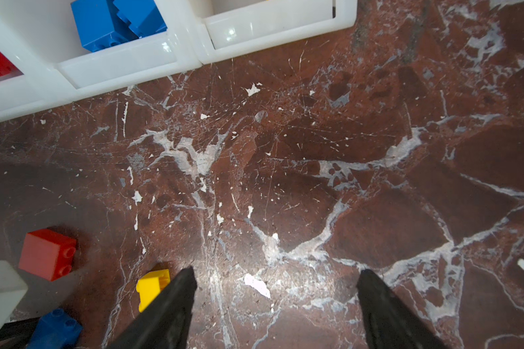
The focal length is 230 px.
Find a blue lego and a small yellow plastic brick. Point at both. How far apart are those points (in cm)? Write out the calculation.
Blue lego: at (102, 29), depth ≈ 18.4 cm
Small yellow plastic brick: at (151, 284), depth ≈ 18.9 cm
Difference in the image plane ≈ 20.1 cm
Depth difference = 18.9 - 18.4 = 0.5 cm
Distance = √(difference in the image plane² + depth difference²) = √(20.1² + 0.5²) = 20.1 cm
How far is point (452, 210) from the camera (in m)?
0.175
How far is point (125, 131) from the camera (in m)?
0.216
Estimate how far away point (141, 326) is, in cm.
6.4
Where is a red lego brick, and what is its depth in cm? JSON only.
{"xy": [49, 249], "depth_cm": 20.4}
